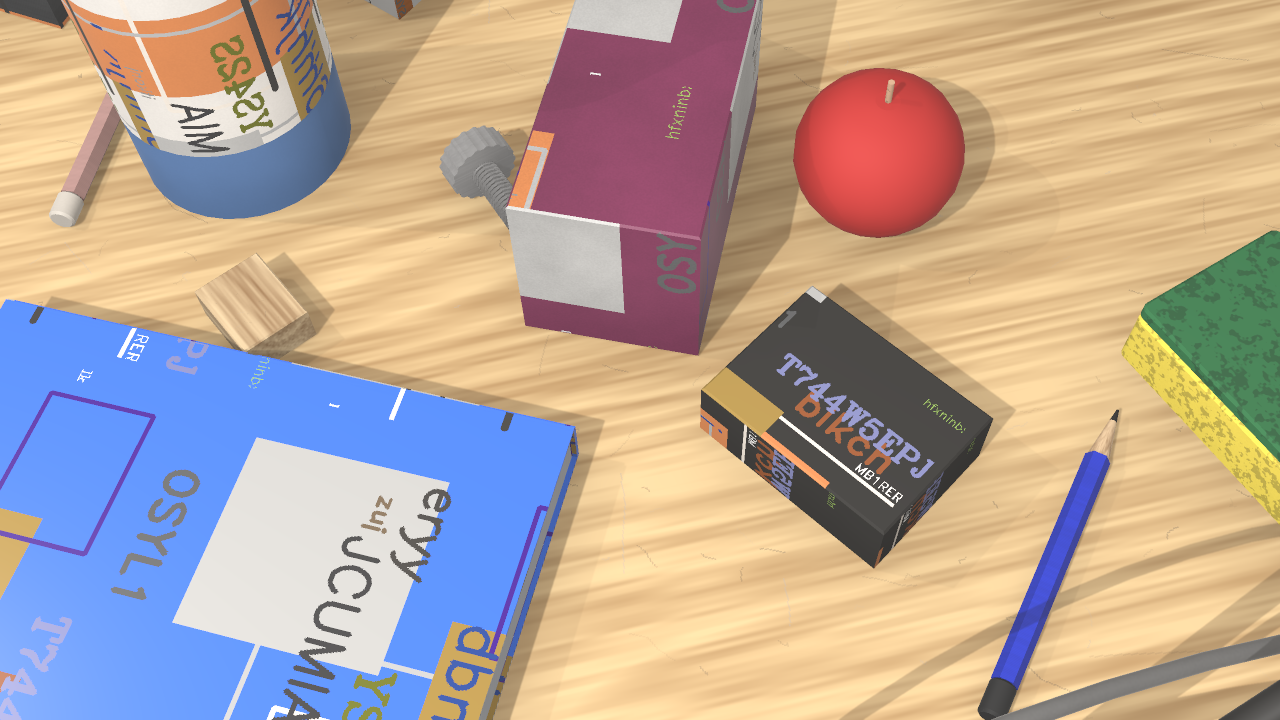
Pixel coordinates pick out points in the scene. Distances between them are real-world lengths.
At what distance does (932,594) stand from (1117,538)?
0.071m

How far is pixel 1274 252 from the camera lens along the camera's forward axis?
527 mm

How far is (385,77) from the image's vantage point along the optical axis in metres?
0.626

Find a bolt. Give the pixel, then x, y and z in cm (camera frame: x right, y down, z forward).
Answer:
(480, 167), at (-6.4, -7.8, 57.4)

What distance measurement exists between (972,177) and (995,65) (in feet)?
0.210

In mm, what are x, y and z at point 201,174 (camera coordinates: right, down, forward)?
(-173, -73, 563)

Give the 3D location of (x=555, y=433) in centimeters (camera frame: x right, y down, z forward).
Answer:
(-3.0, 2.6, 50.7)

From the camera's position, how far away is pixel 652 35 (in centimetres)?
53.1

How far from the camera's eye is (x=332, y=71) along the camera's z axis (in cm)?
57.8

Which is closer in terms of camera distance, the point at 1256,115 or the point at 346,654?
the point at 346,654

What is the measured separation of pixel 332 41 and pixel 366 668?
11.93 inches

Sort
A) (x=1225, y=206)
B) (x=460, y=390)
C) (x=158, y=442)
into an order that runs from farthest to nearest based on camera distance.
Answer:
(x=1225, y=206) > (x=460, y=390) > (x=158, y=442)

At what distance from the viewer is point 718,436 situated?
0.524 metres

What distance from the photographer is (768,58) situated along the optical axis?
24.67 inches

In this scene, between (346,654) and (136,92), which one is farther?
(136,92)

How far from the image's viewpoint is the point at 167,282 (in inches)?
22.51

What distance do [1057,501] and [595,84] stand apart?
8.86 inches

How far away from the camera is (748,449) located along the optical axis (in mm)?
511
